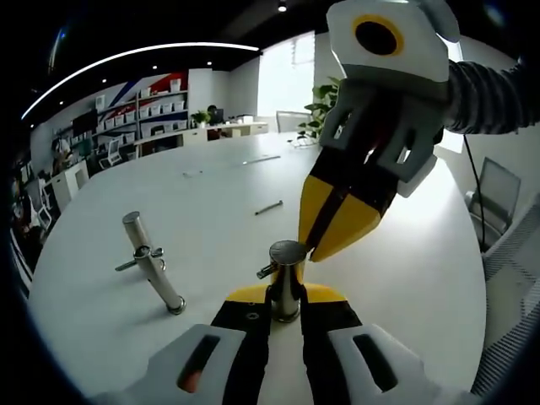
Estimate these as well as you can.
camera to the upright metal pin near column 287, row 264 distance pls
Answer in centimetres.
It's 8.7 centimetres away.
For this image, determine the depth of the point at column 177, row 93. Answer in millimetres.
About 3583 millimetres.
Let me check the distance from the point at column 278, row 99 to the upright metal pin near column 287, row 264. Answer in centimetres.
Roughly 409.3 centimetres.
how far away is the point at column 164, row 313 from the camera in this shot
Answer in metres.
I'd estimate 0.104 metres.
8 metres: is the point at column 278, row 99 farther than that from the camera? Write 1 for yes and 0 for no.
0
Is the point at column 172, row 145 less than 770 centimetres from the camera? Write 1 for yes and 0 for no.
1
